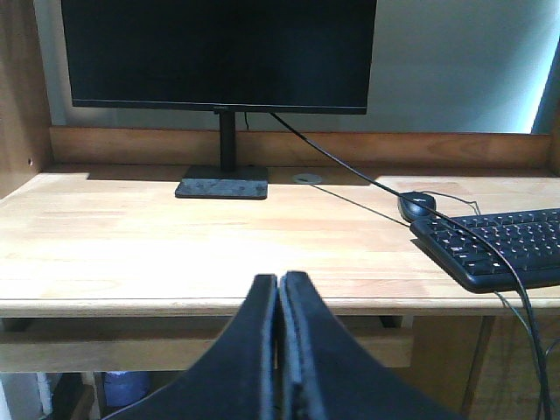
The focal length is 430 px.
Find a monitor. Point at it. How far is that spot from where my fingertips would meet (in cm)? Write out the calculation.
Where the fingertips would meet: at (282, 303), depth ≈ 12.0 cm
Monitor: at (220, 52), depth ≈ 77.1 cm
Forward = object depth - fingertip depth = 77.1 - 12.0 = 65.1 cm
Right of the fingertips ≈ -10.9 cm
Down from the fingertips ≈ -28.3 cm
Total distance = √(forward² + right² + down²) = √(65.1² + (-10.9)² + (-28.3)²) = 71.8 cm
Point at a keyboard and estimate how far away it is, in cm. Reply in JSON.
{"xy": [503, 246], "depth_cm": 60.5}
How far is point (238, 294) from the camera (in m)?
0.53
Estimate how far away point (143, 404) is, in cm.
6.2
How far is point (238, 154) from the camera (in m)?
0.99
